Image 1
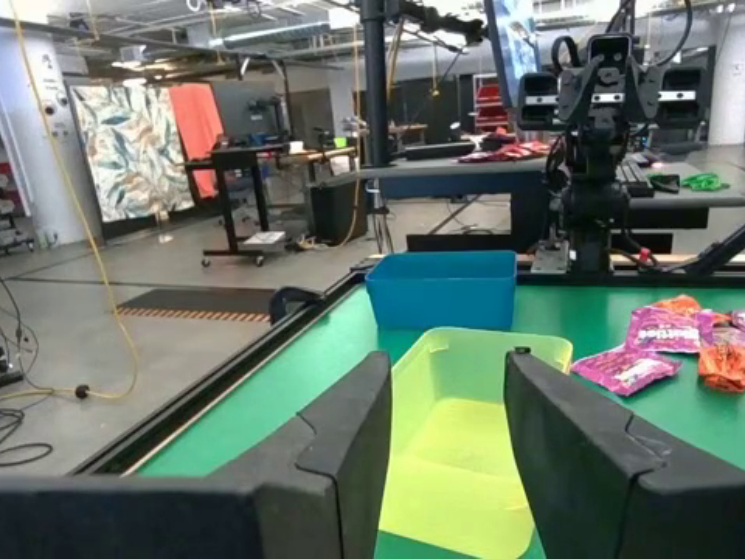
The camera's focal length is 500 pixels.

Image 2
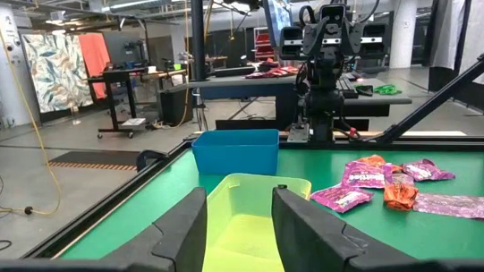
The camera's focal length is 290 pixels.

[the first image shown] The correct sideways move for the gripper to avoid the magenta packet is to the left.
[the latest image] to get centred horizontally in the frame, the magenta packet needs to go left.
